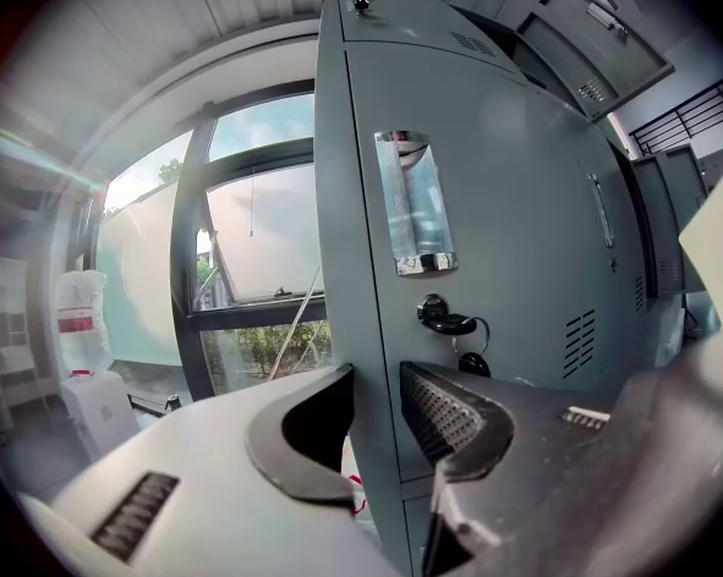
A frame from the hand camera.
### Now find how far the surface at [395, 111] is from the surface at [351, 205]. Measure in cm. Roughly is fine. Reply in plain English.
The surface at [395, 111] lies at a distance from the surface at [351, 205] of about 10cm.

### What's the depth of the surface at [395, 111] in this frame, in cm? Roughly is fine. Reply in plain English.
The distance between the camera and the surface at [395, 111] comes out to 11cm.

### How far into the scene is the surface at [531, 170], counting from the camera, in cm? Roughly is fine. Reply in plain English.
The estimated depth of the surface at [531, 170] from the camera is 11cm.

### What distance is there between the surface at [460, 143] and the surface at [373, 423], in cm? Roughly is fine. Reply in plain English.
The surface at [373, 423] lies at a distance from the surface at [460, 143] of about 22cm.

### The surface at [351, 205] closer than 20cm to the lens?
yes

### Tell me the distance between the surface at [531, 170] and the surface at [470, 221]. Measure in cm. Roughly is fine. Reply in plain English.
In the real scene, the surface at [531, 170] and the surface at [470, 221] are separated by 10cm, point to point.

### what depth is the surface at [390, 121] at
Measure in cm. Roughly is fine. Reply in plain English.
In this image, the depth of the surface at [390, 121] is roughly 11cm.

